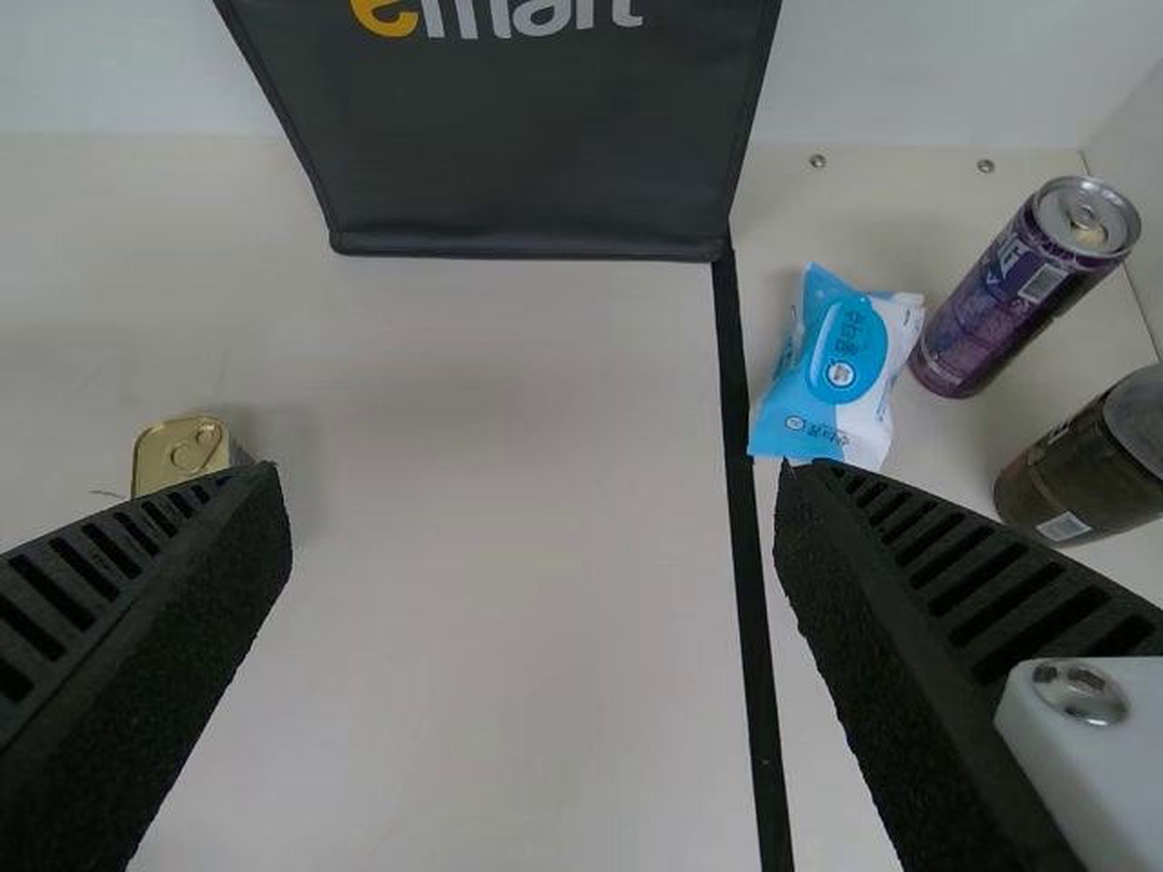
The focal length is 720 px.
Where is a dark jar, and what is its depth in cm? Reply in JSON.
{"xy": [1091, 464], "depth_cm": 38.0}
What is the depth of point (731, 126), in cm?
44.1
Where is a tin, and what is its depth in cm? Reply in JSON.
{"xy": [184, 456], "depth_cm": 42.1}
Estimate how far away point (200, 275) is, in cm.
53.2
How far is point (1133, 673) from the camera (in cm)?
6.2
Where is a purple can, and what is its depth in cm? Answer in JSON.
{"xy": [1022, 289], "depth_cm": 39.7}
